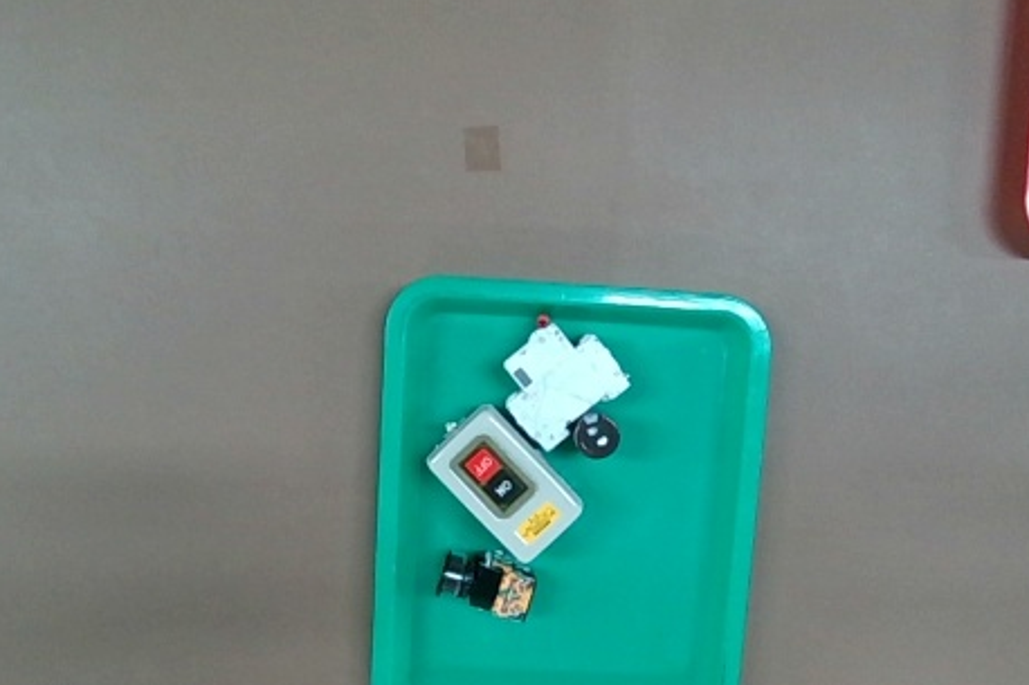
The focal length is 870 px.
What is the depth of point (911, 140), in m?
0.608
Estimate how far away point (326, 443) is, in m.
0.615
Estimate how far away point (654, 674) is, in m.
0.651
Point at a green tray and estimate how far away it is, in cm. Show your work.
Position in the image: (625, 656)
Edges: (379, 506), (754, 528)
Span in pixels = √((754 − 379)² + (528 − 506)²) = 376 px
Real span ≈ 26.1 cm
Depth = focal length × real span / span in pixels = 870 × 26.1 / 376 = 60.4 cm
